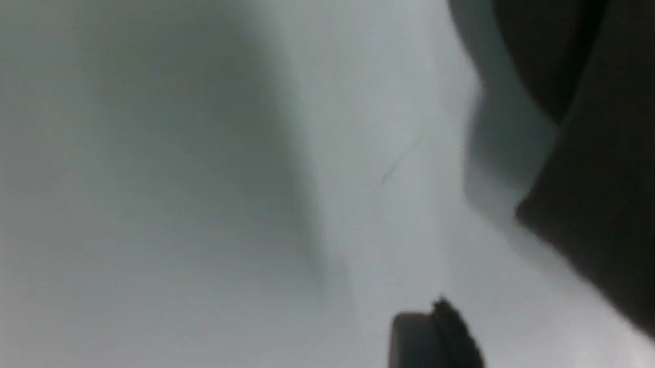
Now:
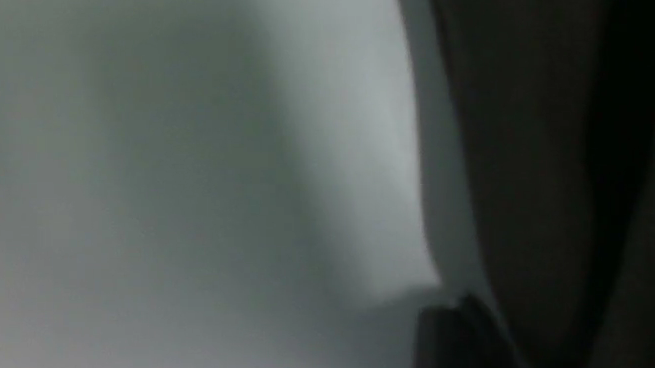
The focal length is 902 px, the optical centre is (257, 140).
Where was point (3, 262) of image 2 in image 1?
[88, 35]
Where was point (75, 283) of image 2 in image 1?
[146, 54]
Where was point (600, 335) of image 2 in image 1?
[587, 91]
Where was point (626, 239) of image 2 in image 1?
[610, 12]
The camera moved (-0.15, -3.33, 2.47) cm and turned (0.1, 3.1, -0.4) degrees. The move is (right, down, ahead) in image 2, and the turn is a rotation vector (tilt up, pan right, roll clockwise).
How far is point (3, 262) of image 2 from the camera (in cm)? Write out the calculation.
In image 1: (88, 35)
Lens distortion: small
Without the rotation = (88, 35) rotated by (-0.1, -3.1, 0.4) degrees = (38, 34)
Shift in y = 34 - 262 = -228 px
Pixels from centre = 34 - 140 = -106 px
Depth = (focal length · move down - pixels from centre · move ahead) / shift = (902 · (-3.33) - (-106) · 2.47) / (-228) = (-3003.66 - (-261.82)) / (-228) = -2741.84 / (-228) = 12.0 cm
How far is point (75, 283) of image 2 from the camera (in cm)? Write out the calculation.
In image 1: (146, 54)
Lens distortion: small
Without the rotation = (146, 54) rotated by (-0.1, -3.1, 0.4) degrees = (97, 54)
Shift in y = 54 - 283 = -229 px
Pixels from centre = 54 - 140 = -86 px
Depth = (focal length · move down - pixels from centre · move ahead) / shift = (902 · (-3.33) - (-86) · 2.47) / (-229) = (-3003.66 - (-212.42)) / (-229) = -2791.24 / (-229) = 12.2 cm
